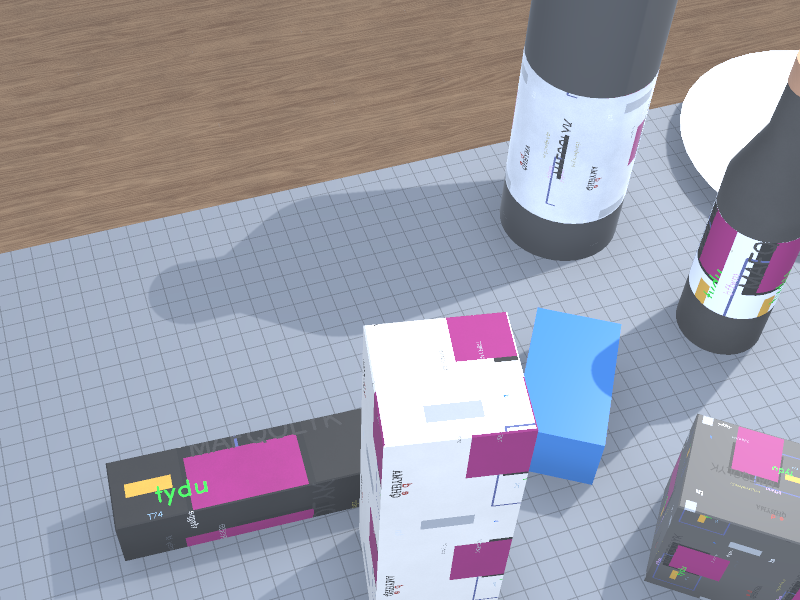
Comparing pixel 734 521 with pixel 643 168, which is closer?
pixel 734 521

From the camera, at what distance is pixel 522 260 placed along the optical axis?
84.0 centimetres

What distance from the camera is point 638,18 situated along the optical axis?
675 millimetres

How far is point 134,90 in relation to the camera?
86.20 inches

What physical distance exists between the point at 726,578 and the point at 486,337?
0.230m

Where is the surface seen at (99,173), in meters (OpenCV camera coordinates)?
(-0.533, -0.224, 2.048)

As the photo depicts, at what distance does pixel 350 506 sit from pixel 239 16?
1.806 metres

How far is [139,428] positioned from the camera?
73.8 cm

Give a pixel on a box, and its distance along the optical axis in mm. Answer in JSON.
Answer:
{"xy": [442, 456], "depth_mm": 514}

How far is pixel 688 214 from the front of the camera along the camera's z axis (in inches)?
34.45

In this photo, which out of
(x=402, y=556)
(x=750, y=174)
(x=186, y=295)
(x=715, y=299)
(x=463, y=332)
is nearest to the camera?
(x=463, y=332)

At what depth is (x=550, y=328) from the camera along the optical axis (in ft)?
2.437

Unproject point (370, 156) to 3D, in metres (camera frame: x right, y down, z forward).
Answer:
(-0.054, -0.261, 2.101)

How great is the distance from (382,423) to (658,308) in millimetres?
366

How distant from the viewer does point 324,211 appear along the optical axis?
2.832ft

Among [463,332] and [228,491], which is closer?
[463,332]

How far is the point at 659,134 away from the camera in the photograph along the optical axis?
0.930 m

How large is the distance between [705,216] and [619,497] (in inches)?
10.25
